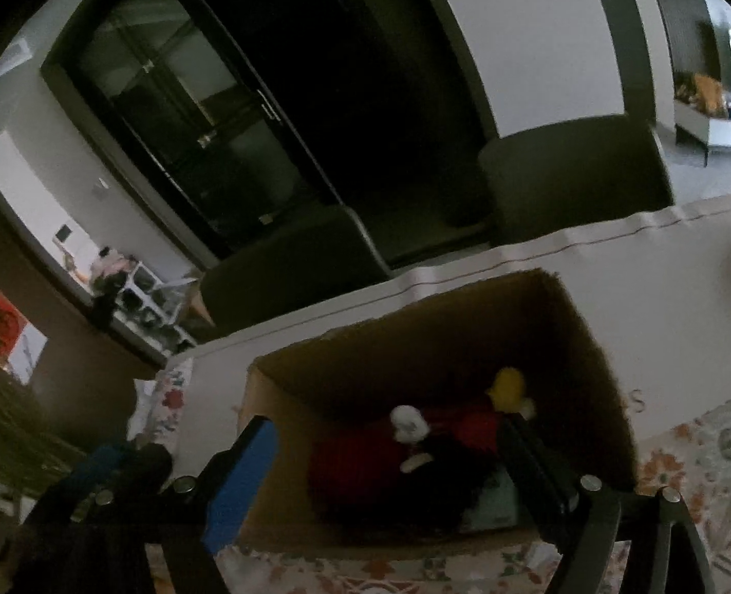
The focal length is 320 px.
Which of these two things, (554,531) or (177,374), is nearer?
(554,531)

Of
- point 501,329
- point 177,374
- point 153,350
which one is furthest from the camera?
point 153,350

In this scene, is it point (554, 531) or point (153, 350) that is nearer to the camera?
point (554, 531)

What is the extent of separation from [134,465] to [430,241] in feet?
5.205

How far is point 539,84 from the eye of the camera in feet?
2.730

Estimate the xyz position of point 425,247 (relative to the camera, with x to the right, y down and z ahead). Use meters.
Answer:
(0.307, -0.259, 1.608)

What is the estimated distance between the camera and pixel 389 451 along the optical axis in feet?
0.754

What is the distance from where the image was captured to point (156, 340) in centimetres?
172.4

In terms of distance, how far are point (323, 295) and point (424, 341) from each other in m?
0.328

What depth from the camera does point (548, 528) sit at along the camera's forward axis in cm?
5.7

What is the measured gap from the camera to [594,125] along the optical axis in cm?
35.4

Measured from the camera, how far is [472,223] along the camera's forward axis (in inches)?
58.62

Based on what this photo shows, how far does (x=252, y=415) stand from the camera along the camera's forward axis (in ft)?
0.722

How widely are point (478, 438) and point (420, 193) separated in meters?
1.344

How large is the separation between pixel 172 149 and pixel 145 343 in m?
1.185

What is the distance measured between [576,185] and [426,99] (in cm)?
93.7

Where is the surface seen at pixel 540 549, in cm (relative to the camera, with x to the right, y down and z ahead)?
(14.3, 20.5, 16.8)

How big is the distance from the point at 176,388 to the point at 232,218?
1.190m

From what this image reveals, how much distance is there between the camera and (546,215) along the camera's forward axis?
1.351 ft

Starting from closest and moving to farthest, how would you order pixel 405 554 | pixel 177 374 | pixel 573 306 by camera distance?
1. pixel 405 554
2. pixel 573 306
3. pixel 177 374

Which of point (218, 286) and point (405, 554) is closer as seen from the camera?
point (405, 554)

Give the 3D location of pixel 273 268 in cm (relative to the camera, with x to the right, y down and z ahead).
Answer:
(-15.6, -5.0, 52.5)

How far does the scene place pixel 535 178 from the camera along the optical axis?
401mm
